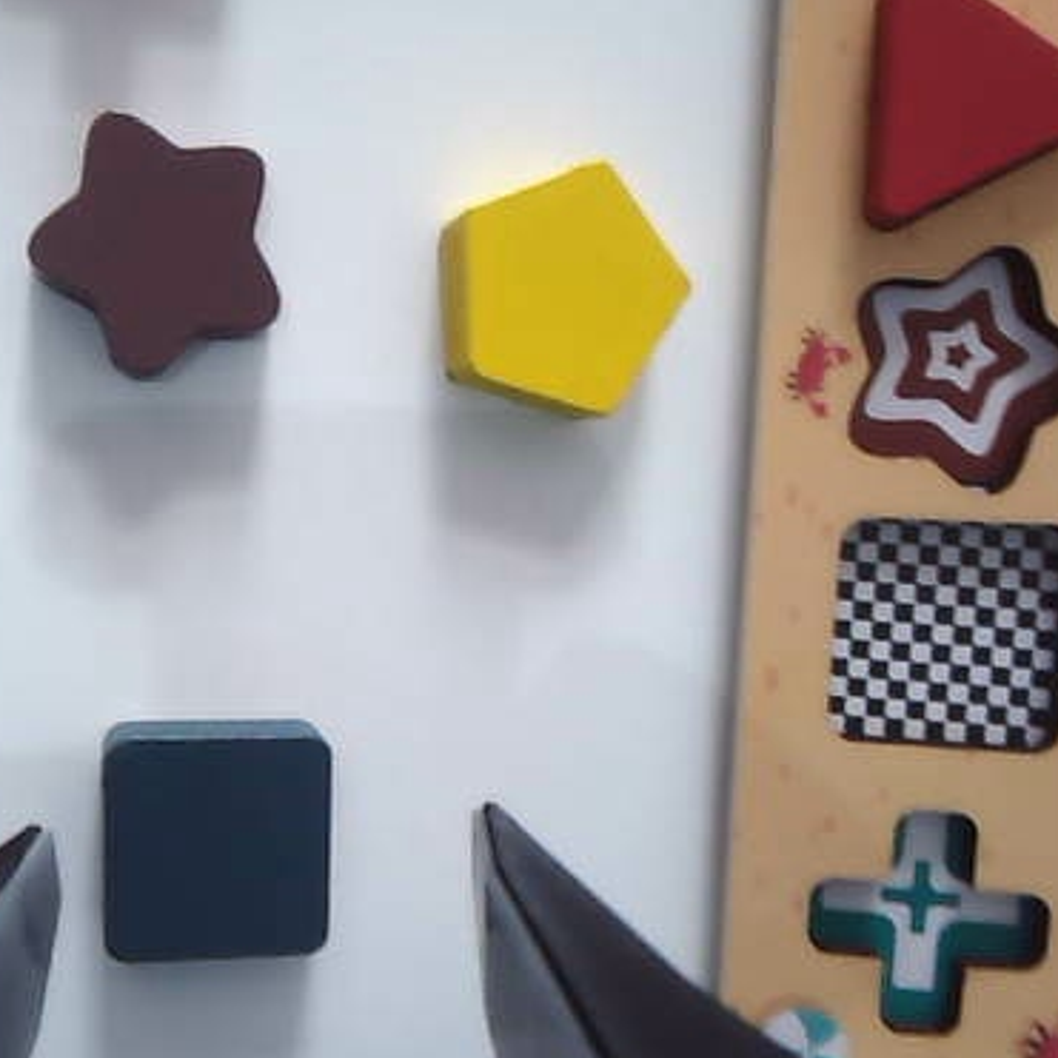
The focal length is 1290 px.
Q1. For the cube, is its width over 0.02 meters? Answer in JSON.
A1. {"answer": true}

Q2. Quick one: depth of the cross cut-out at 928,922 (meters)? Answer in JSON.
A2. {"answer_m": 0.216}

